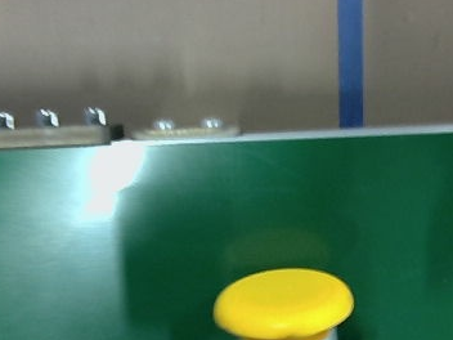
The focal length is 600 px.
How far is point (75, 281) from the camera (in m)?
0.189
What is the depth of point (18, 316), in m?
0.191
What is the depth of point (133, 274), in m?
0.189
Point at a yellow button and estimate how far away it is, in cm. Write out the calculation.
Pixel: (282, 308)
Opposite edges: (214, 308), (351, 308)
Apparent size = 351 - 214 = 137 px
Physical size ≈ 4.2 cm
Depth = focal length * physical size / apparent size = 600 * 4.2 / 137 = 18.4 cm
